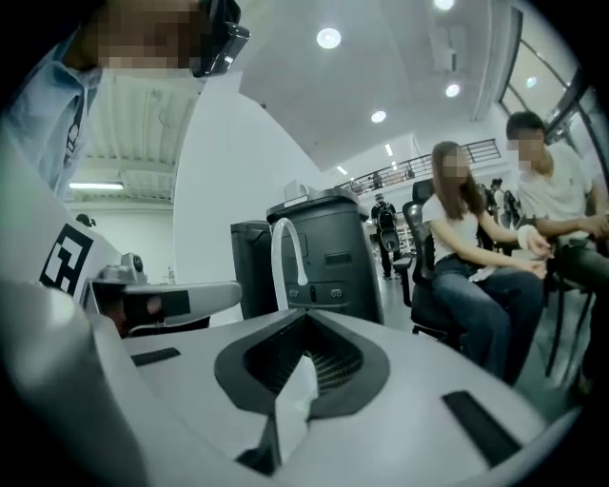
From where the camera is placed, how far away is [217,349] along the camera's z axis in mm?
50

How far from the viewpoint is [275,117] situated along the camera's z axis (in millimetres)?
1327

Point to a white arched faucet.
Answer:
(279,257)

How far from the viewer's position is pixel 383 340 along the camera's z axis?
0.060m

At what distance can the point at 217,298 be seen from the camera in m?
0.109
